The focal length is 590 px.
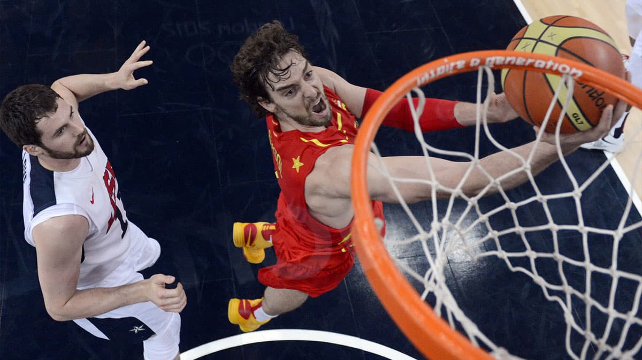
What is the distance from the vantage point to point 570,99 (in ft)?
6.85

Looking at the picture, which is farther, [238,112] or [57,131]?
[238,112]

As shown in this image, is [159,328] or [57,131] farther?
[159,328]

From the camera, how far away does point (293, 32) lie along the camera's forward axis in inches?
195

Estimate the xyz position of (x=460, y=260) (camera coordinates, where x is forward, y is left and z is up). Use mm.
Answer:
(3785, -901, -522)

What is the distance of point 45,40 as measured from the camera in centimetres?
482

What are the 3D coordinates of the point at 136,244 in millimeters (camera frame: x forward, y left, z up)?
(3186, 1005, -352)

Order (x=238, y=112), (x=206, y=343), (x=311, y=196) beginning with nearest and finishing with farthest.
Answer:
(x=311, y=196)
(x=206, y=343)
(x=238, y=112)

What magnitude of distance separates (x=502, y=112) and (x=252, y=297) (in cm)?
186

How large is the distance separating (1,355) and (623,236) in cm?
389

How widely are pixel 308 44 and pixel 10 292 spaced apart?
2880 millimetres

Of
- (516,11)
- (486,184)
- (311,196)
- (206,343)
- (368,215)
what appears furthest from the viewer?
(516,11)

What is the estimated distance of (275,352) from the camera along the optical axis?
343 cm

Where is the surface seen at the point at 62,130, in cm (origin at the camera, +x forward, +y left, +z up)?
(252, 111, 21)

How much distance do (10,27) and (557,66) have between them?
457 centimetres

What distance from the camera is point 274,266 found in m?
3.21

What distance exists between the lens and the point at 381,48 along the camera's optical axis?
4898 millimetres

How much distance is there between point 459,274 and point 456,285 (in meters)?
0.09

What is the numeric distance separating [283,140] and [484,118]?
0.94 meters

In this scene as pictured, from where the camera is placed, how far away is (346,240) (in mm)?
3031

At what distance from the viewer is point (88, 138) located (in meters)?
2.63

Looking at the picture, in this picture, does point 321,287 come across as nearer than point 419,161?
No

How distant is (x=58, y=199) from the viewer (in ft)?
8.26
